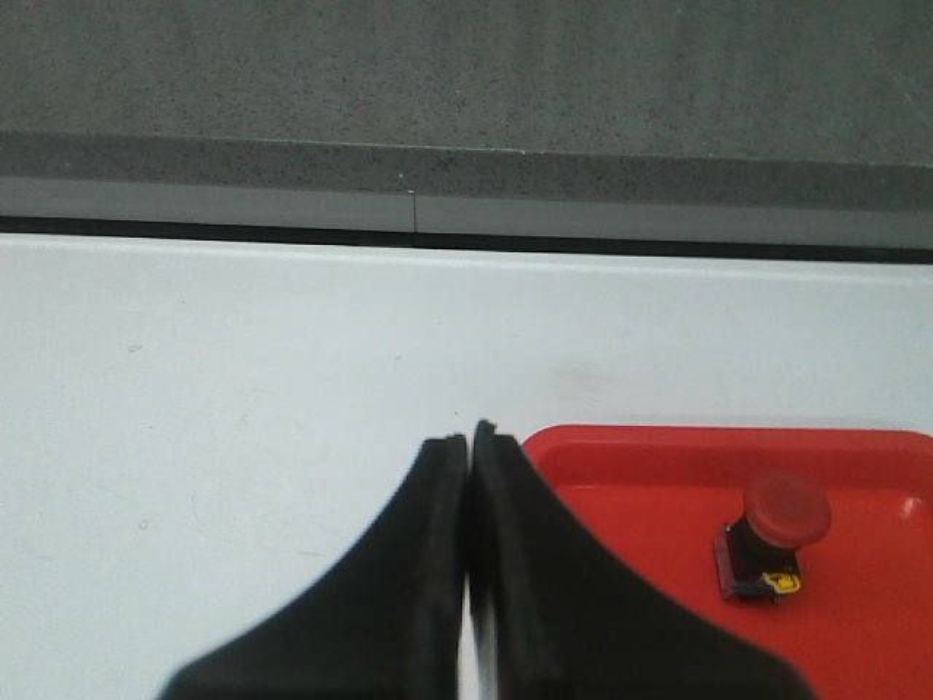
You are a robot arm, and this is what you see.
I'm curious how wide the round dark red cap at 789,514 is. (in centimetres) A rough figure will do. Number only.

4

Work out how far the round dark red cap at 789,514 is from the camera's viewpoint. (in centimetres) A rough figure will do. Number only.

33

